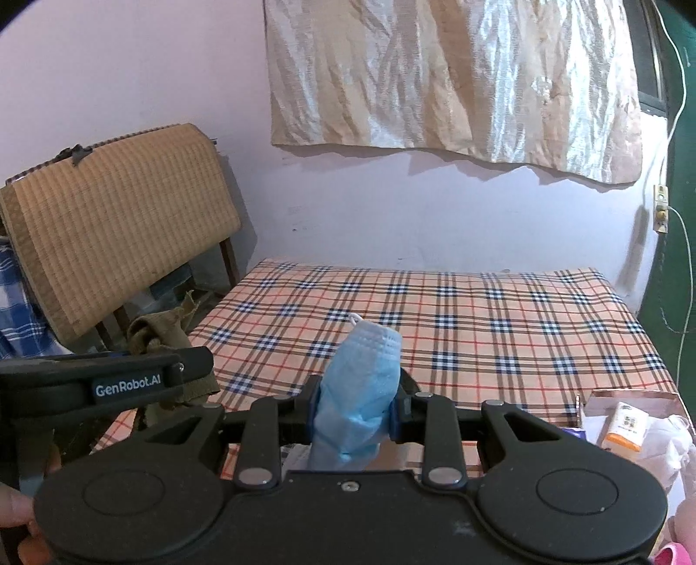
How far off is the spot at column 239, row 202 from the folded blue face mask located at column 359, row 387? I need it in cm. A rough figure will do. Close to 131 centimeters.
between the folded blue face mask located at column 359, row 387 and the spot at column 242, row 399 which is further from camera The spot at column 242, row 399 is further away.
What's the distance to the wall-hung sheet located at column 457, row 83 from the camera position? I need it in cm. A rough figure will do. I'd estimate 76 centimeters.
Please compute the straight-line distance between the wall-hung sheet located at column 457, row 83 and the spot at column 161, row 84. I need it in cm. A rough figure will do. It's about 123 centimeters.
